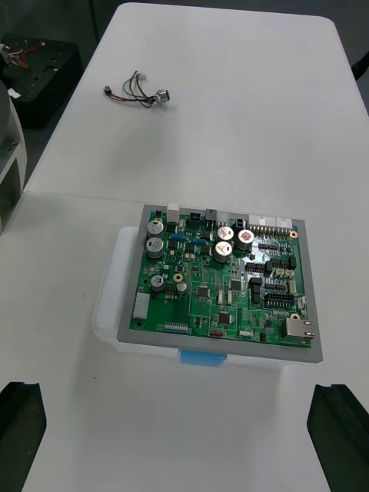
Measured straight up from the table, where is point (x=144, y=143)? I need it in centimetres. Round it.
It's 0 centimeters up.
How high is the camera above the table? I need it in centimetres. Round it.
It's 43 centimeters up.
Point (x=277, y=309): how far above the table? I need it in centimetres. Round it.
Its height is 14 centimeters.
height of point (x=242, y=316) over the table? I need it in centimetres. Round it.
It's 14 centimeters up.
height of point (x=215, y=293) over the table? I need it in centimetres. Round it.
It's 14 centimeters up.
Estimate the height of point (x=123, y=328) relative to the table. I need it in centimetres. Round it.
Its height is 14 centimeters.
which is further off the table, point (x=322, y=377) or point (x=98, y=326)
Point (x=98, y=326) is higher.
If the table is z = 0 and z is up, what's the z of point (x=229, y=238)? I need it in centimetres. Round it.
Its height is 16 centimeters.
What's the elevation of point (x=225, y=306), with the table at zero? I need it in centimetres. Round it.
Its height is 14 centimeters.
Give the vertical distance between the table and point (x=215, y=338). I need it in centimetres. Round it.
Its height is 14 centimeters.
